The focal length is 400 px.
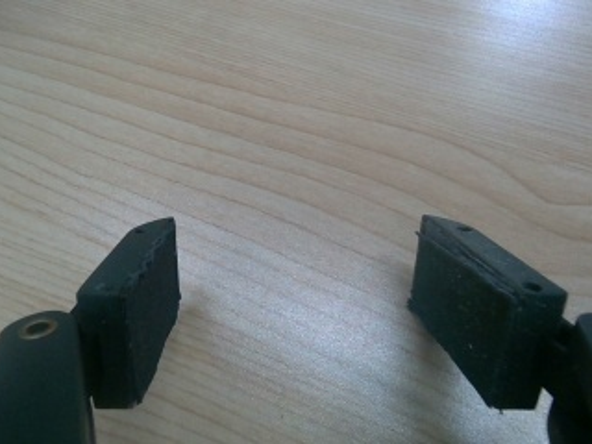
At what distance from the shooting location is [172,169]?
0.438 ft

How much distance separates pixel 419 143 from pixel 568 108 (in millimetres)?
54

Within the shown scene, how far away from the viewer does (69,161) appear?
13.6 cm

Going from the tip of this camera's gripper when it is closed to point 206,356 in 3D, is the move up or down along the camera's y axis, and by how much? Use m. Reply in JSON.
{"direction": "down", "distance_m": 0.028}

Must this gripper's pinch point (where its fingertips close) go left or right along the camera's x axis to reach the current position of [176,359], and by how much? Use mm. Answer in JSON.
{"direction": "left", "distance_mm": 30}

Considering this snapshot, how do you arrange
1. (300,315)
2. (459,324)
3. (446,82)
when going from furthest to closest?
(446,82) > (300,315) > (459,324)

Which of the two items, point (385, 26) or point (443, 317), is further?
point (385, 26)

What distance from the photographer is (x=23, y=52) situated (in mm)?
169

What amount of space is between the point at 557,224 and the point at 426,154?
0.042m

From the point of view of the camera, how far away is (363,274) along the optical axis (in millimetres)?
114

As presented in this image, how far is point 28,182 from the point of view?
0.431 ft

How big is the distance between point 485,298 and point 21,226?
0.431 feet

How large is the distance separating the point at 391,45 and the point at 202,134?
0.085m

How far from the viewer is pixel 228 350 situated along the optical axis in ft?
0.337

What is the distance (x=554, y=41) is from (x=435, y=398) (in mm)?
145

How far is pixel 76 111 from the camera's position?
5.85 inches

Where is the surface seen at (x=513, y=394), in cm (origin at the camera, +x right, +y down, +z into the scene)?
(3.6, 2.9, 7.0)

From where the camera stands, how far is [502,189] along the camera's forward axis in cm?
12.8

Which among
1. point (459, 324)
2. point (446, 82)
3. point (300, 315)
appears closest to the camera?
point (459, 324)

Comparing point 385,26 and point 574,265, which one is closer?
point 574,265

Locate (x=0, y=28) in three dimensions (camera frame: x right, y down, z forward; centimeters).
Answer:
(-14.1, -9.3, 17.9)

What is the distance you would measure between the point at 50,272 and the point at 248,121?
0.082 meters

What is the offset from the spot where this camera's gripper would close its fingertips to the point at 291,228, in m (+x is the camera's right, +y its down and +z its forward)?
(-0.001, -0.004, 0.009)

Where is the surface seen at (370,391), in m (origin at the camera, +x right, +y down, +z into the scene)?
(0.018, 0.041, 0.098)

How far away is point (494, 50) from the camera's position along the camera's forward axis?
0.162 m

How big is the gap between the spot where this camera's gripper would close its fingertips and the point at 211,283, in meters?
0.026
